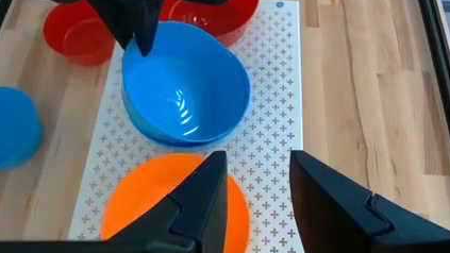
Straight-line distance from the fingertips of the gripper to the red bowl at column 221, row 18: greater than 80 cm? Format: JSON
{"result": false}
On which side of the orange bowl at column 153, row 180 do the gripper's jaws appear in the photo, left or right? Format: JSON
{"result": "right"}
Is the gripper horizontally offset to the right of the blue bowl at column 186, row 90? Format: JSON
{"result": true}
